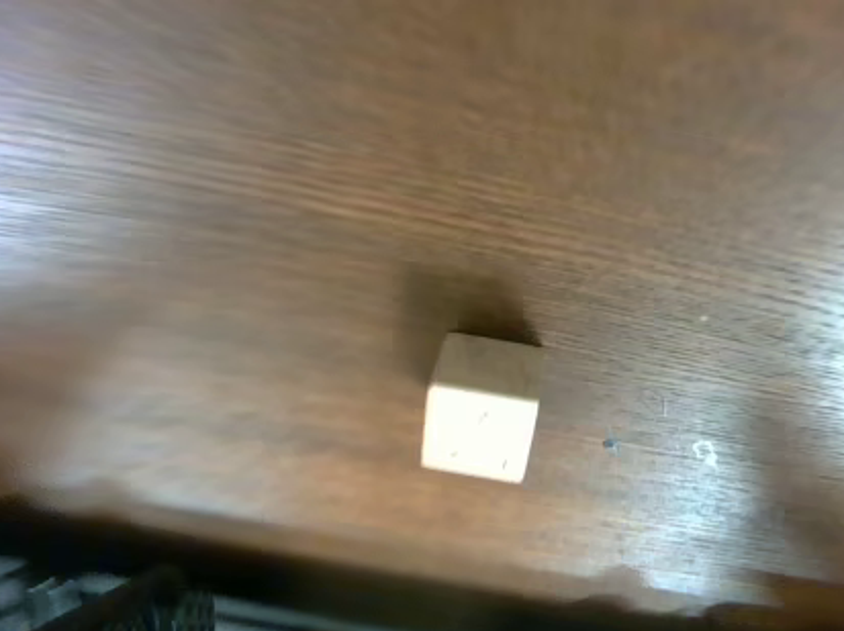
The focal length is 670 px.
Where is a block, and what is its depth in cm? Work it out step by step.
Position in the image: (485, 391)
Edges: (470, 475), (493, 340)
Size in the image = √((493 − 470)² + (475 − 340)²) = 137 px
Actual size ≈ 4.0 cm
Depth = focal length × actual size / size in the image = 670 × 4.0 / 137 = 19.6 cm
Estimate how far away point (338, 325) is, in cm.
20.6
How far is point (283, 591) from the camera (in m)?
0.262
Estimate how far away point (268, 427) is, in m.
0.229
